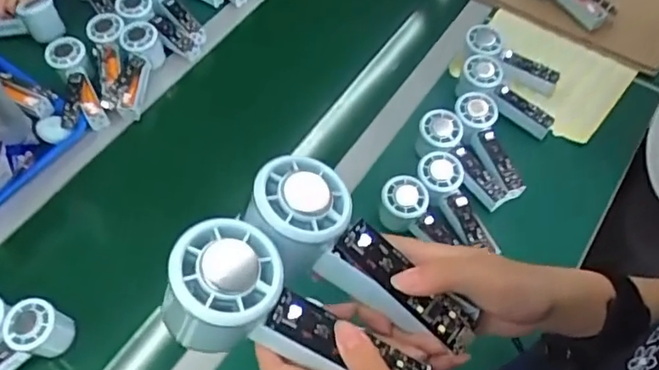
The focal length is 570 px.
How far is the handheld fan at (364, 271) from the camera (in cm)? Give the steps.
Opposite edges: (264, 164), (459, 352)
True size ≈ 15.9 cm
Size in pixels = √((459 - 264)² + (352 - 164)²) = 271 px
Distance from the camera = focal length × true size / size in pixels = 570 × 15.9 / 271 = 33.4 cm
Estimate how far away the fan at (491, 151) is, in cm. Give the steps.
Opposite edges: (476, 91), (515, 198)
True size ≈ 15.7 cm
Size in pixels = √((515 - 476)² + (198 - 91)²) = 114 px
Distance from the camera = focal length × true size / size in pixels = 570 × 15.7 / 114 = 78.5 cm
